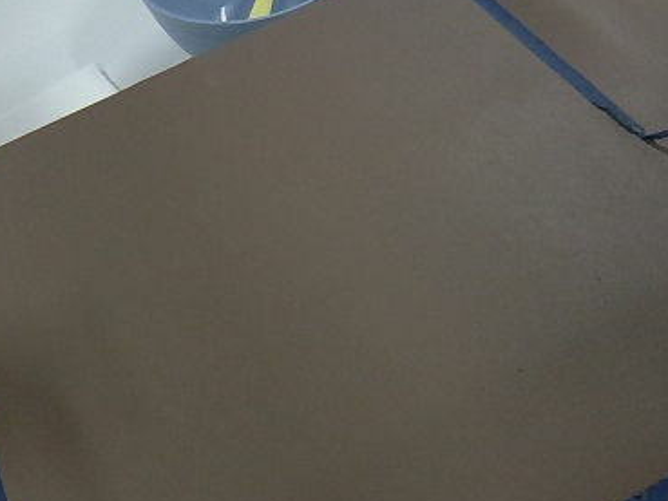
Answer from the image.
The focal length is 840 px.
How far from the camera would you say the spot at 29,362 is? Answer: 45.4 centimetres
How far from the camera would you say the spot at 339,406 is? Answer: 41.3 centimetres
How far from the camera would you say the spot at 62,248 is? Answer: 49.9 centimetres
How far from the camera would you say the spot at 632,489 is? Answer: 37.0 centimetres
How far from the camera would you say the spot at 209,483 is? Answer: 39.9 centimetres
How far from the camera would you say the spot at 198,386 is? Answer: 43.1 centimetres
